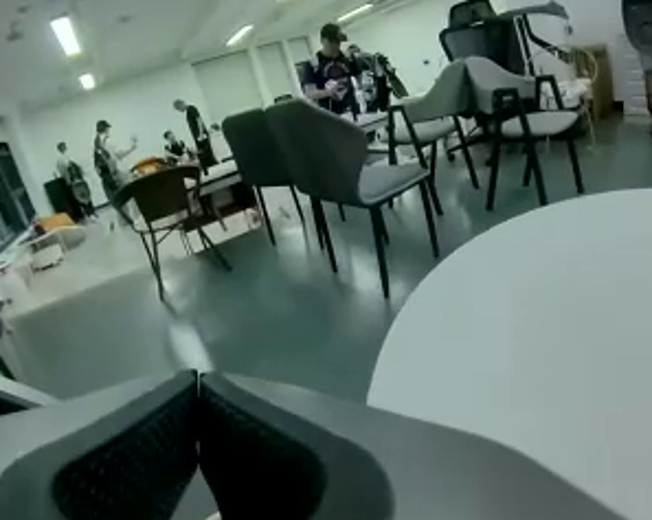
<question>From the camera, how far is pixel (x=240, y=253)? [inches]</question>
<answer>85.2 inches</answer>
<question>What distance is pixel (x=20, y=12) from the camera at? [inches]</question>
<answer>69.8 inches</answer>
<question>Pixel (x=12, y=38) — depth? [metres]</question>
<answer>1.709 metres</answer>
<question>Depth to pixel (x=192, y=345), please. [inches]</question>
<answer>55.1 inches</answer>
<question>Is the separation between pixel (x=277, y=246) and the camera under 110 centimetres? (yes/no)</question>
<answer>no</answer>
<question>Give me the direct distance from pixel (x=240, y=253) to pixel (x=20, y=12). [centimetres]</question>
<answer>338.7 centimetres</answer>
